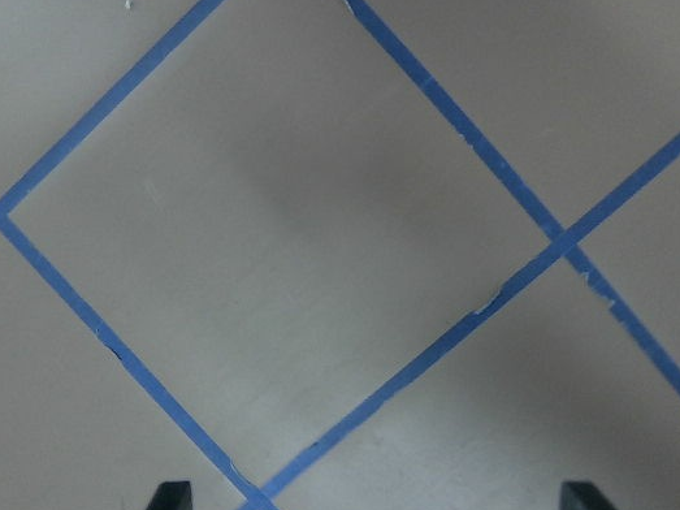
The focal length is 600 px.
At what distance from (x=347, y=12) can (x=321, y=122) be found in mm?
63

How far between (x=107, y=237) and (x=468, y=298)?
0.722 feet

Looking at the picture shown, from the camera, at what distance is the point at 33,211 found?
1.186 feet

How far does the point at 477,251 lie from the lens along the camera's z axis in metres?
0.358

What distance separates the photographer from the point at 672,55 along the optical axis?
348mm

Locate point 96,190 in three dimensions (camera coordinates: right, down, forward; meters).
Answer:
(-0.146, -0.039, 0.360)

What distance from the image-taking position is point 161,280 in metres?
0.363

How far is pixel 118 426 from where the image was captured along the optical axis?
1.212 ft

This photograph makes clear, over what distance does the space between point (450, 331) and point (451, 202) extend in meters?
0.076

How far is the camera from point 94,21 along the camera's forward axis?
353 millimetres

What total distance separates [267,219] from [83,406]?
16.4 cm

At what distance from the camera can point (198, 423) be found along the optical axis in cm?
36.8

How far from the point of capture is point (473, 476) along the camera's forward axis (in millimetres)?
367

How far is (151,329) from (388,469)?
16.9cm

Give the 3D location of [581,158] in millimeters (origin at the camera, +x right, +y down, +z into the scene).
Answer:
(139, -56, 353)

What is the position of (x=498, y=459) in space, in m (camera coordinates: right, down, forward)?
(0.097, 0.125, 0.366)

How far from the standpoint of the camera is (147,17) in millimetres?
352

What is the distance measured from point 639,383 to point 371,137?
216mm
